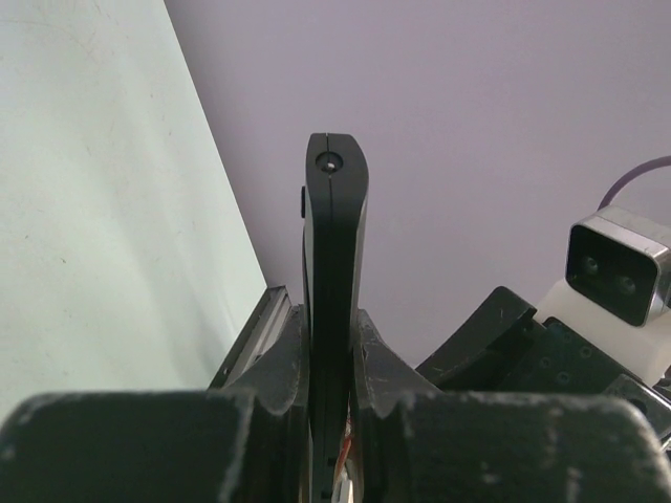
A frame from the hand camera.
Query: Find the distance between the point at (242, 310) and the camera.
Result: 635 mm
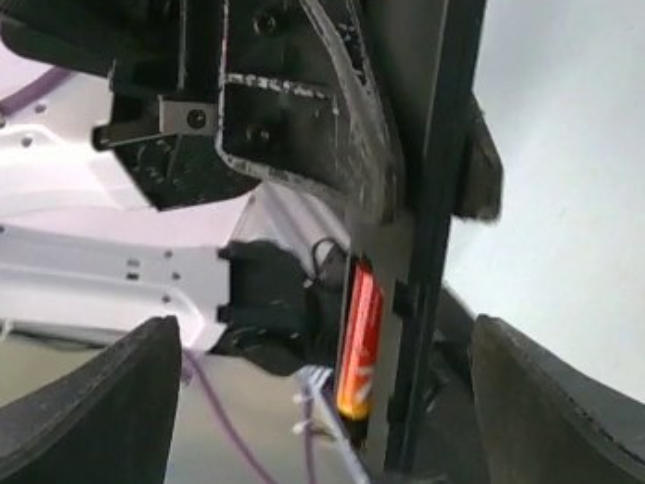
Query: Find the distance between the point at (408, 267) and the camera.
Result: 155 mm
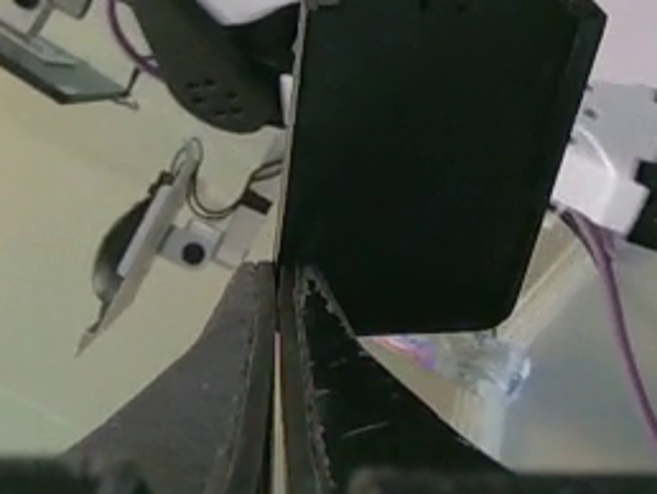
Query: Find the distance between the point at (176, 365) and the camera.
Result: 101 mm
